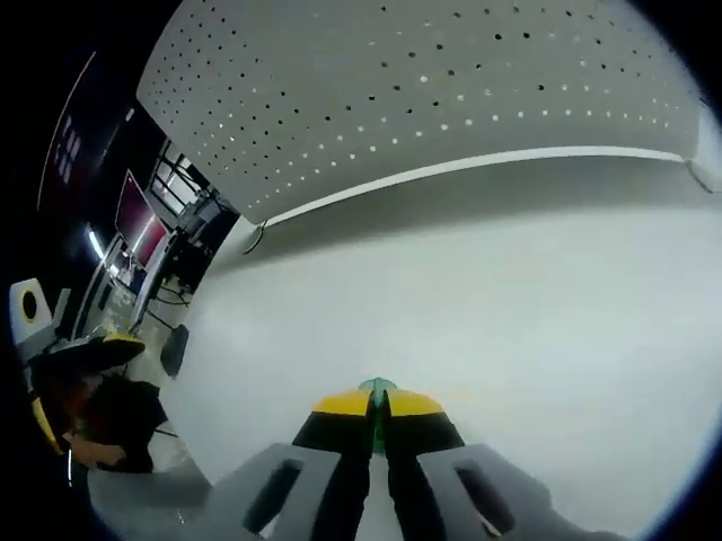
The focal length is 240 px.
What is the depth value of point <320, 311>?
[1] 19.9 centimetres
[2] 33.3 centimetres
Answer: 1
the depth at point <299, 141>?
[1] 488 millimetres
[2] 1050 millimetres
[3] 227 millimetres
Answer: 3
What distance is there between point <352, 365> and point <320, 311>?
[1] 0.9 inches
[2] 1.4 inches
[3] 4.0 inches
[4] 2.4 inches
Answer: 4
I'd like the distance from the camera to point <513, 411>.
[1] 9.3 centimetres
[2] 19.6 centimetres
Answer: 1
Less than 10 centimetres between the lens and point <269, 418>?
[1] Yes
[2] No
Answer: 2
